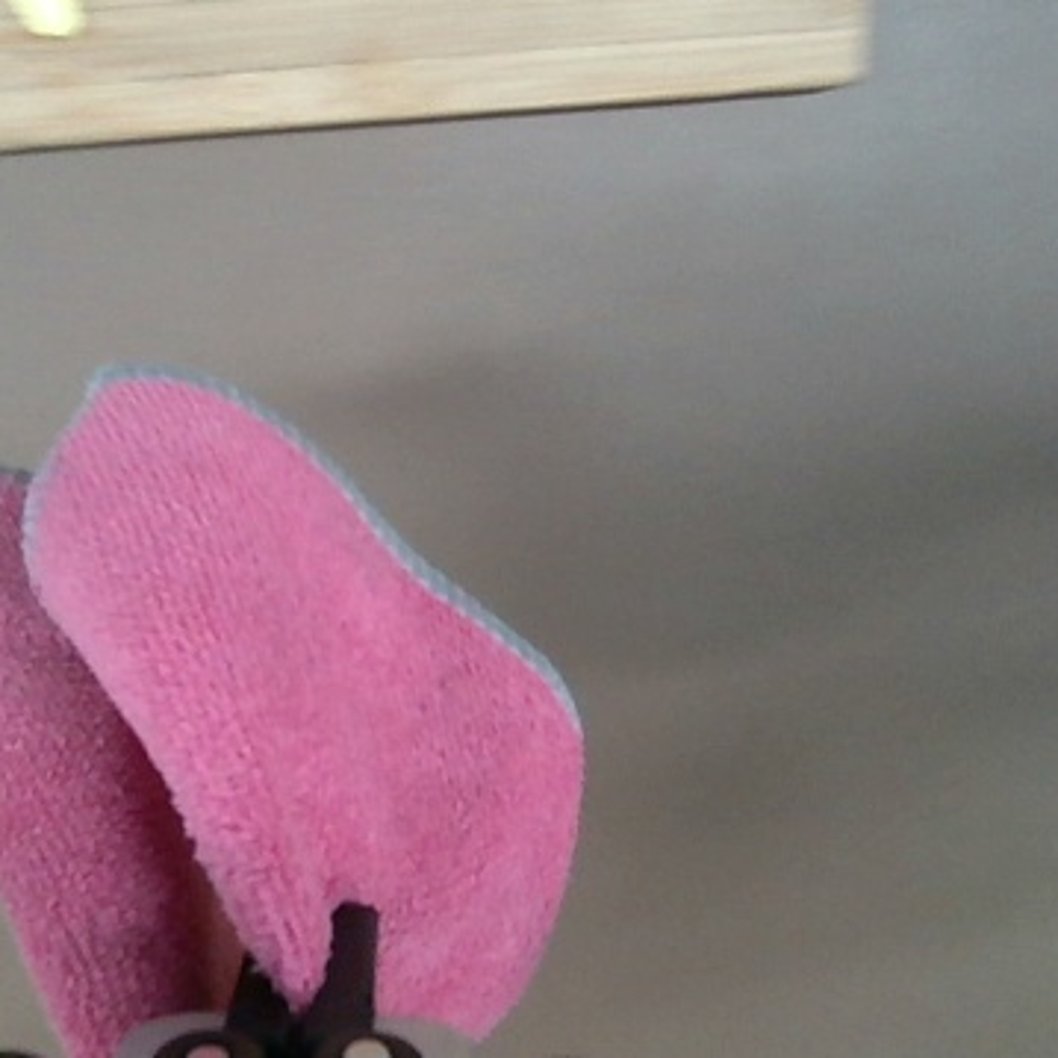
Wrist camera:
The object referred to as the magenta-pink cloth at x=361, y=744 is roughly 11 centimetres long.
